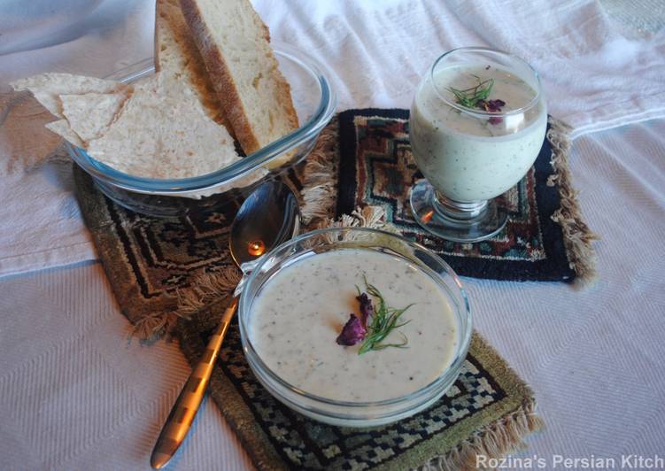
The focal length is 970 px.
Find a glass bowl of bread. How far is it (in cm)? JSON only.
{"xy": [192, 111], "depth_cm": 68.4}
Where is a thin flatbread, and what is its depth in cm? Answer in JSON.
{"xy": [164, 134], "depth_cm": 67.8}
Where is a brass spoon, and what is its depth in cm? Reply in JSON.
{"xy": [246, 247], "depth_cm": 65.0}
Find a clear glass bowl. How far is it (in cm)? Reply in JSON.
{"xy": [229, 176], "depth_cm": 65.8}
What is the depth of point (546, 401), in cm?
58.7
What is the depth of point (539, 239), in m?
0.672
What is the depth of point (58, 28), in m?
0.868
